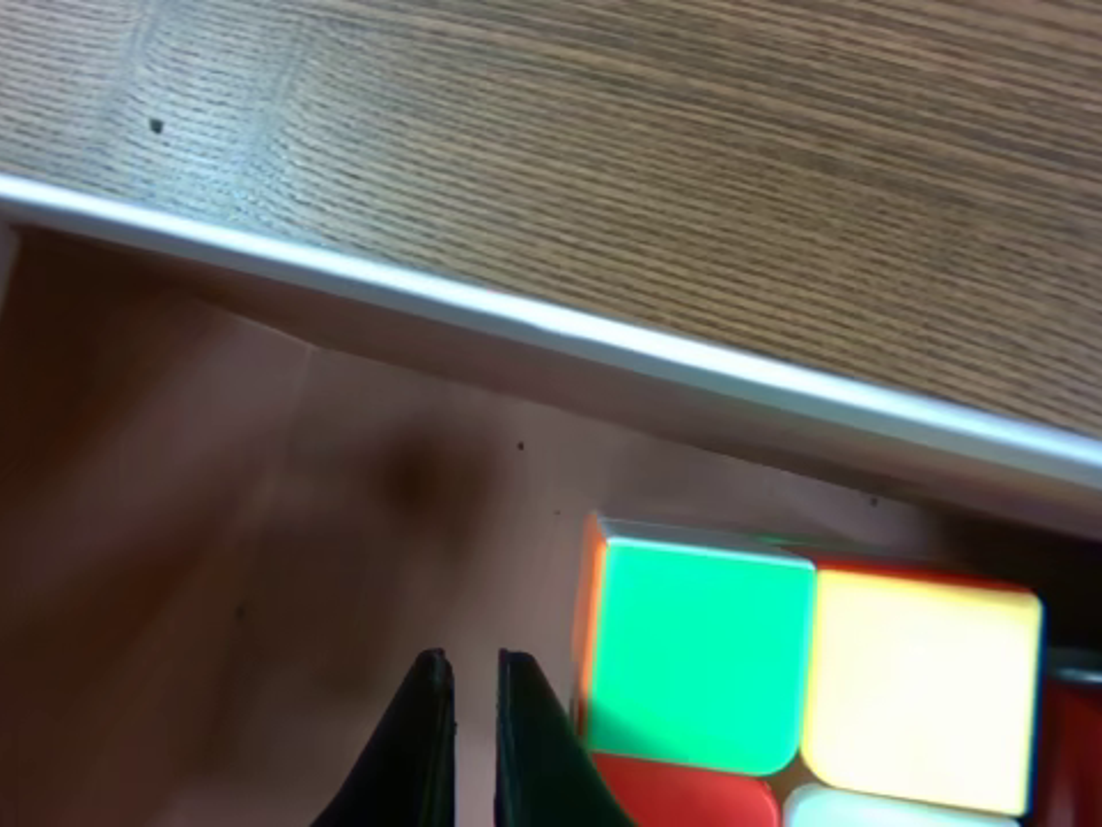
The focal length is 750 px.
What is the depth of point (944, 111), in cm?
13.9
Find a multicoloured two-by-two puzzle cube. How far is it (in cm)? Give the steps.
Position in the image: (765, 653)
Edges: (580, 669), (1031, 705)
Size in the image = √((1031 - 580)² + (705 - 669)²) = 452 px
True size ≈ 5.2 cm
Depth = focal length × true size / size in the image = 750 × 5.2 / 452 = 8.6 cm
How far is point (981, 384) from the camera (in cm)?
13.5
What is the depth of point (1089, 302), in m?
0.134
